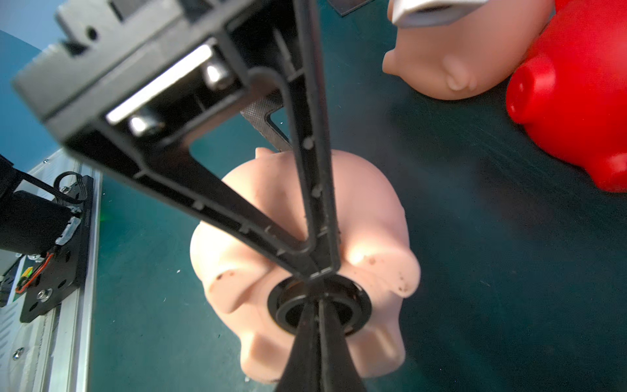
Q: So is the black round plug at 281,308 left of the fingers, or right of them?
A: Left.
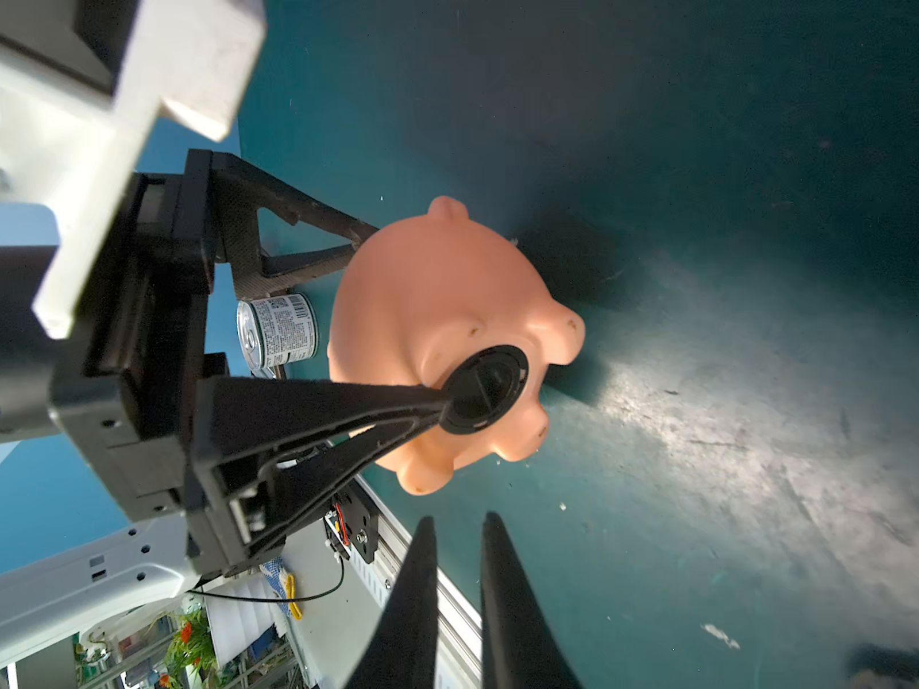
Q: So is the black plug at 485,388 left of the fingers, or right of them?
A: Right.
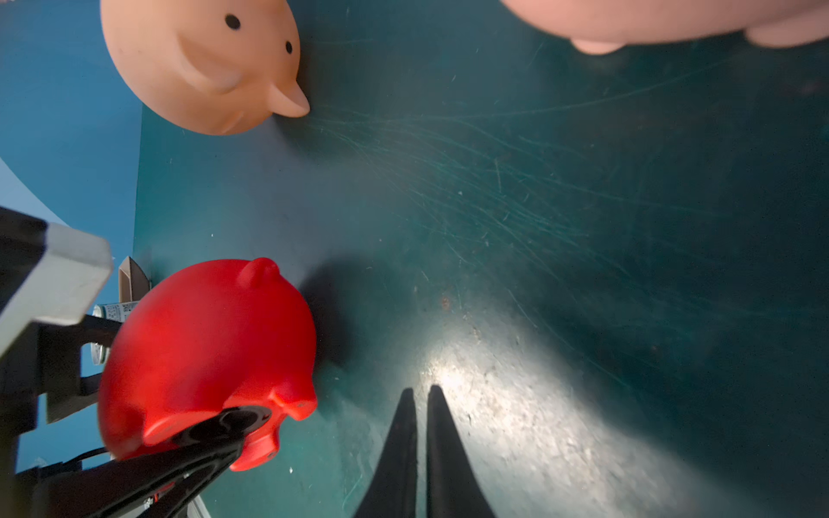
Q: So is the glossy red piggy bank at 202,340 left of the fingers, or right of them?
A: Left.
